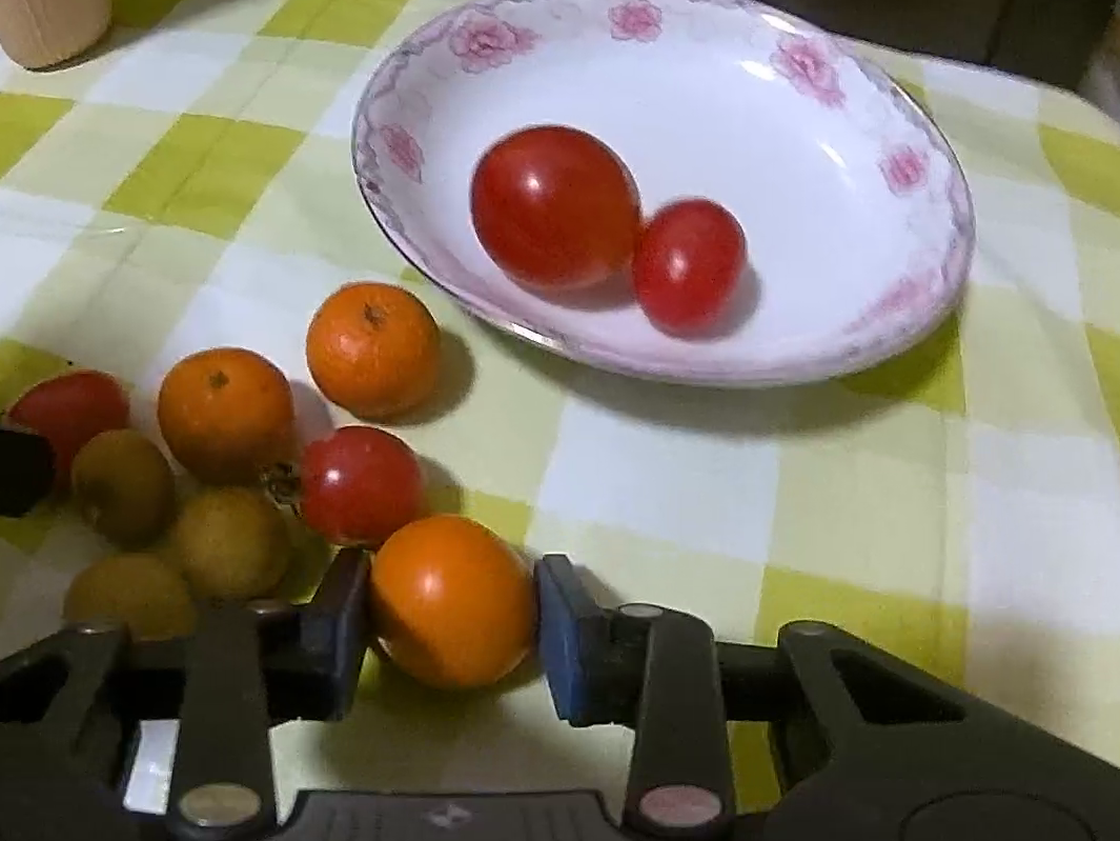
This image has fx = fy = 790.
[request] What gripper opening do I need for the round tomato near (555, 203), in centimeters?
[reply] About 4.2 cm, judging by the image.
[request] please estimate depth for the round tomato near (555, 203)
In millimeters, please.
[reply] Looks like 183 mm.
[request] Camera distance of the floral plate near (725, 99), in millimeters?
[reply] About 255 mm.
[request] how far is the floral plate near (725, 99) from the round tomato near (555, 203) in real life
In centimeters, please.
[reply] Approximately 11.9 cm.
